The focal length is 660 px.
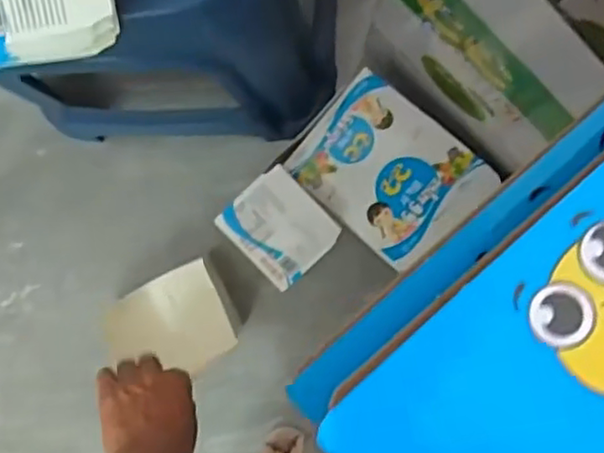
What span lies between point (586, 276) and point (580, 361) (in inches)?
0.99

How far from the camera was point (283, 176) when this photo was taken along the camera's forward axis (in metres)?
0.673

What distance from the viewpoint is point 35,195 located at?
828 millimetres

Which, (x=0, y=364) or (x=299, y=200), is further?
(x=0, y=364)

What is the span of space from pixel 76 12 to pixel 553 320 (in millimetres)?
295

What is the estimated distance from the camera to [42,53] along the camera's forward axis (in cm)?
36.5

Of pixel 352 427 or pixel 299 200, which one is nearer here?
pixel 352 427

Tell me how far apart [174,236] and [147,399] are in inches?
11.92

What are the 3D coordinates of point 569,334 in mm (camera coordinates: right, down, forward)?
(77, 31, 192)

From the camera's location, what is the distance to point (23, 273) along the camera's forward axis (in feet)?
2.767

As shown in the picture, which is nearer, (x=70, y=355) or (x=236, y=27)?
(x=236, y=27)

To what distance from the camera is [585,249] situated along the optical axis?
0.189 meters

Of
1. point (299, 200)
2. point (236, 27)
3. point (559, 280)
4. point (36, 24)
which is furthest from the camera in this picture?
point (299, 200)

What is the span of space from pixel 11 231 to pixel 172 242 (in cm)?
21.3

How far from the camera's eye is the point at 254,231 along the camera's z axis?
0.678 metres

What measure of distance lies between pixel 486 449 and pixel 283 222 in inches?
19.18

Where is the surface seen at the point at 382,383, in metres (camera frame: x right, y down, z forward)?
(0.024, 0.046, 0.194)

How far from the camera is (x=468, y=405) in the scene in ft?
0.654

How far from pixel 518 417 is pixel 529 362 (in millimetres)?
18

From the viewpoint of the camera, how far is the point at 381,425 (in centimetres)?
19.6

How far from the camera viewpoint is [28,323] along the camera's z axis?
0.844m

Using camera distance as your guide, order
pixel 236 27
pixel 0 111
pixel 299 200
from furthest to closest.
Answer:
pixel 0 111, pixel 299 200, pixel 236 27

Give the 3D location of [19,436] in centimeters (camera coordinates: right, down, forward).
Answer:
(-37.3, 27.8, 85.3)
